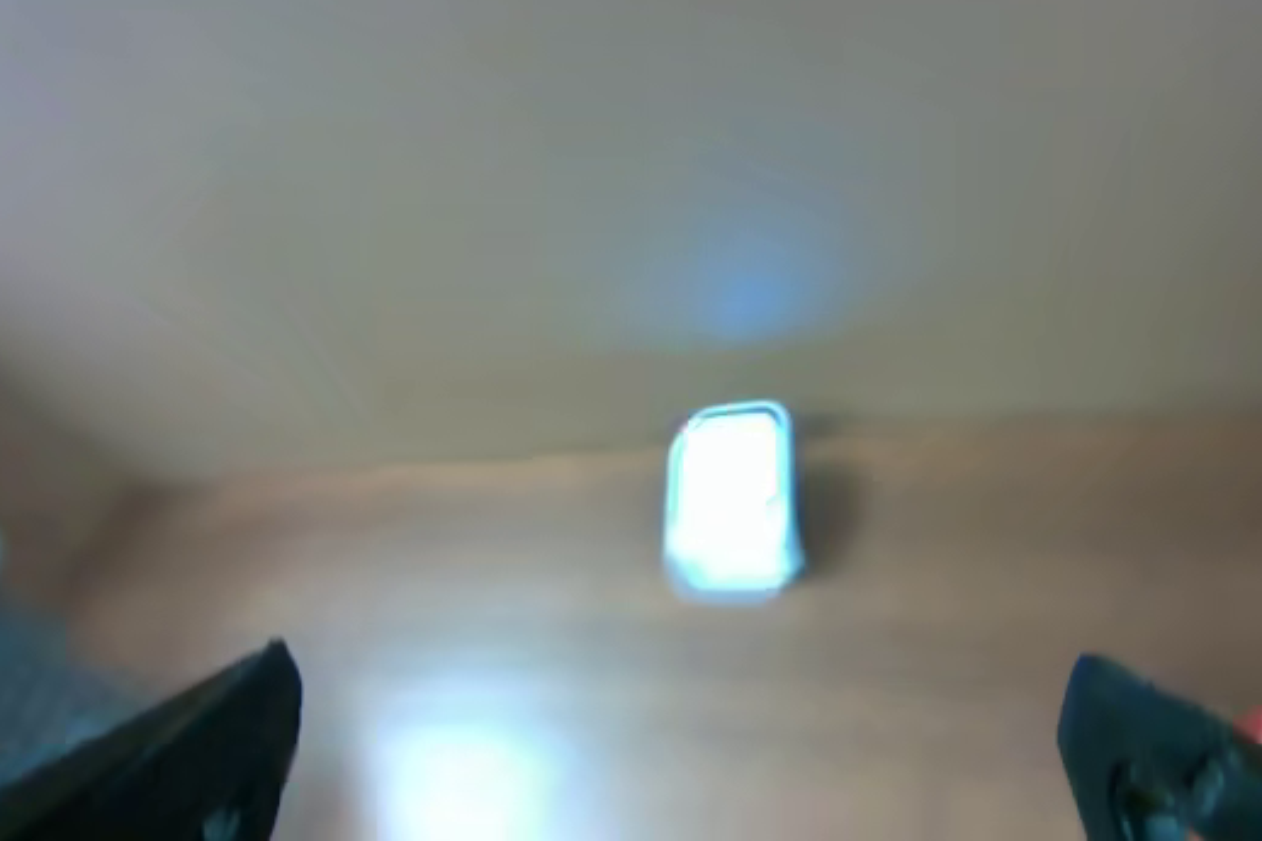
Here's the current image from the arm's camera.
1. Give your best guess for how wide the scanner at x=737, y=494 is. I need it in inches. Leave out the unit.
4.2
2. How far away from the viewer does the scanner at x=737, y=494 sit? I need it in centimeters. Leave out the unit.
61.8
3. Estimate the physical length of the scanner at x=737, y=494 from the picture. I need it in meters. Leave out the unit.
0.161
